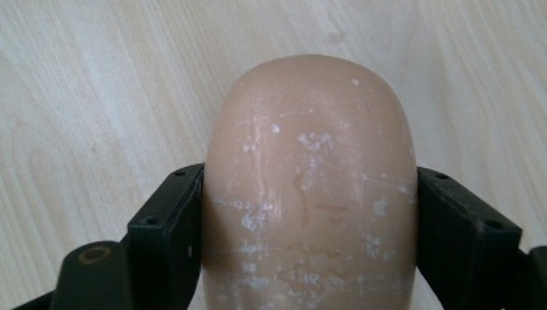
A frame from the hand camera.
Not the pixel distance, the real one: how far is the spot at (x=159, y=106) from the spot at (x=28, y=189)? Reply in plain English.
The spot at (x=159, y=106) and the spot at (x=28, y=189) sit about 6.7 cm from each other.
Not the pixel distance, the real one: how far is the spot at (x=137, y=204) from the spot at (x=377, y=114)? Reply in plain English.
The spot at (x=137, y=204) and the spot at (x=377, y=114) sit about 11.3 cm from each other.
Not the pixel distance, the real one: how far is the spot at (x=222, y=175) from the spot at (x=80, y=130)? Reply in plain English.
The spot at (x=222, y=175) and the spot at (x=80, y=130) sit about 10.2 cm from each other.
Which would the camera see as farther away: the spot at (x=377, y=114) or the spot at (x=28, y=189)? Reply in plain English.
Comparing the spot at (x=377, y=114) with the spot at (x=28, y=189), the object at greater depth is the spot at (x=28, y=189).
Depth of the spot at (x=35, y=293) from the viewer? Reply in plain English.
The depth of the spot at (x=35, y=293) is 14.3 cm.
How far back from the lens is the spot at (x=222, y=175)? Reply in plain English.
The z-distance from the camera to the spot at (x=222, y=175) is 7.9 cm.
